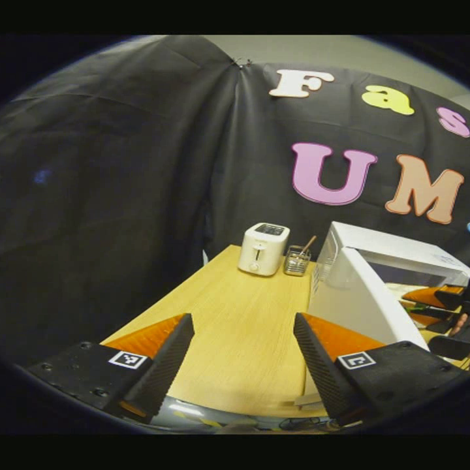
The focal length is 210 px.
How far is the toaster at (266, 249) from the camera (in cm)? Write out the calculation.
Real size ≈ 12.6 cm
Edge pixels: (242, 242), (282, 255)
Apparent size = √((282 − 242)² + (255 − 242)²) = 42 px
Depth = focal length × real size ÷ apparent size = 210 × 12.6 ÷ 42 = 63.0 cm
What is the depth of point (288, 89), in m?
0.62
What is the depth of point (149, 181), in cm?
49.6
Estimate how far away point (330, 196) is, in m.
0.69
